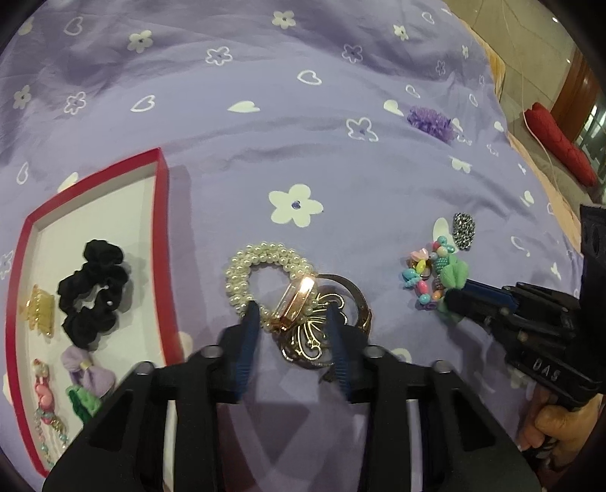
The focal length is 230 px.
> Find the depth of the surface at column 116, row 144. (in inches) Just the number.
7.8
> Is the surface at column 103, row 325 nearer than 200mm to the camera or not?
yep
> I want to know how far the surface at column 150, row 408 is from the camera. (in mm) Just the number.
52
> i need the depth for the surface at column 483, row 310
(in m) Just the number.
0.113
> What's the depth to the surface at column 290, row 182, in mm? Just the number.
195
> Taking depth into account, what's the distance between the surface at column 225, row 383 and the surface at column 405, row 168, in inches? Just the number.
9.8
